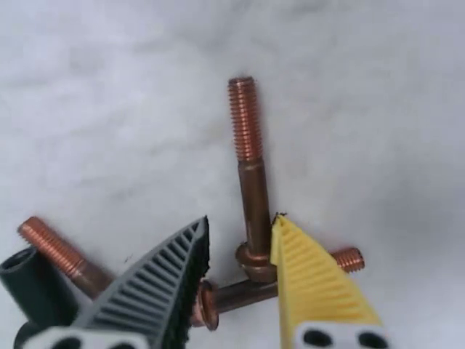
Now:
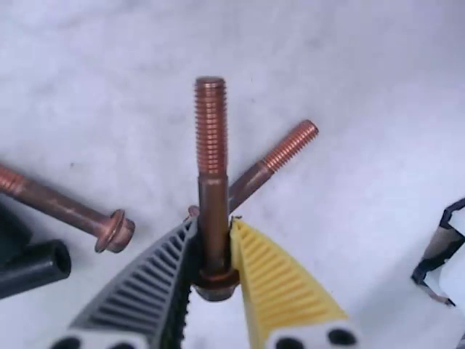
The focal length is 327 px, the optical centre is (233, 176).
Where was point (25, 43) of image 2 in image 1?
[113, 155]
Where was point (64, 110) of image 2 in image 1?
[132, 211]
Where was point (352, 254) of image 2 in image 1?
out of view
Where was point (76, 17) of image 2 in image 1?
[160, 142]
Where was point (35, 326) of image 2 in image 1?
out of view
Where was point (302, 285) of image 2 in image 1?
on the gripper
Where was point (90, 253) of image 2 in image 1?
hidden
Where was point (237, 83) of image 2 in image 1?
[297, 215]
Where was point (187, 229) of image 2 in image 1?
on the gripper
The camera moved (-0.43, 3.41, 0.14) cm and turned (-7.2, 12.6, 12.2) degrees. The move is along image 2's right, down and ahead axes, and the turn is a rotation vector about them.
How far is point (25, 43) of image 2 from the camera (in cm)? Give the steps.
Match in image 1: (113, 155)
Lens distortion: small
Without the rotation = (113, 155) rotated by (7.2, -12.6, -12.2) degrees = (14, 146)
Disparity in y = 146 - 43 = 103 px
Pixels from centre = 146 - 176 = -30 px
Depth = (focal length × move down - pixels from centre × move ahead) / disparity = (327 × 3.41 - (-30) × 0.14) / 103 = (1115.07 - (-4.2)) / 103 = 1119.27 / 103 = 10.9 cm
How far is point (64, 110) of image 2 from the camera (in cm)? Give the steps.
Match in image 1: (132, 211)
Lens distortion: small
Without the rotation = (132, 211) rotated by (7.2, -12.6, -12.2) degrees = (55, 202)
Disparity in y = 202 - 110 = 92 px
Pixels from centre = 202 - 176 = 26 px
Depth = (focal length × move down - pixels from centre × move ahead) / disparity = (327 × 3.41 - 26 × 0.14) / 92 = (1115.07 - 3.64) / 92 = 1111.43 / 92 = 12.1 cm
